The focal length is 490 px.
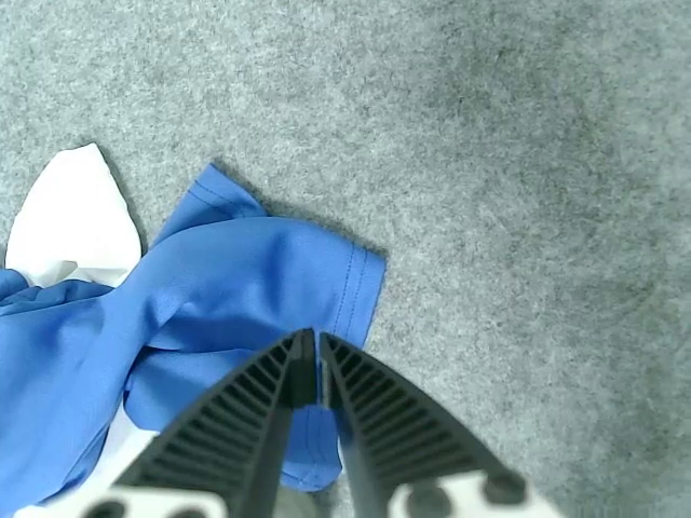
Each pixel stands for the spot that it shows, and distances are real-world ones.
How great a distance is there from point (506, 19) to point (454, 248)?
0.370 ft

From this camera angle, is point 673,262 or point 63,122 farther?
point 63,122

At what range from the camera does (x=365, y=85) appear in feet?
0.81

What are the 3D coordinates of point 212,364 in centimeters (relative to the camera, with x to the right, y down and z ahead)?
(-5.9, 4.7, 21.8)

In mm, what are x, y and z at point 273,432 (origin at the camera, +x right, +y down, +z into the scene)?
(-14, 35, 99)

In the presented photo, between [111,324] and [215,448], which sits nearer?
[215,448]

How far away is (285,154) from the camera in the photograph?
256 millimetres

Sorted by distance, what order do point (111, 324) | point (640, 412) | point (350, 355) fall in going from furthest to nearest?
point (640, 412), point (111, 324), point (350, 355)

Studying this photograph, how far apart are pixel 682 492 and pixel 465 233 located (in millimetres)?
173

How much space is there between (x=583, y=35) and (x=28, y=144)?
298mm

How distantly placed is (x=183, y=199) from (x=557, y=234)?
19.3 centimetres

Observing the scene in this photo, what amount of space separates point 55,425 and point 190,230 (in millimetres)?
102

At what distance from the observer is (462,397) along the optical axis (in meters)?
0.26

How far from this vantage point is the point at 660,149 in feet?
0.76

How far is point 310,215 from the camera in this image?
0.26 meters

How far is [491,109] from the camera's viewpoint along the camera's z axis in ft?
0.79

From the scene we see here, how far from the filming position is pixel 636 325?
24.2cm

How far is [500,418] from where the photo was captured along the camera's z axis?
0.26 m

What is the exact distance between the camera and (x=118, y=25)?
26.2cm

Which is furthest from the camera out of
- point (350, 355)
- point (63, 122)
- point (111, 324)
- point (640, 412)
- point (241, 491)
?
point (63, 122)

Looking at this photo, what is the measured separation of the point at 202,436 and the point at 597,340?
218mm

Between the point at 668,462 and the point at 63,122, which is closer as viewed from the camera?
the point at 668,462

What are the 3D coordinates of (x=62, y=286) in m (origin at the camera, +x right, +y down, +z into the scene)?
(-0.146, 0.014, 0.253)
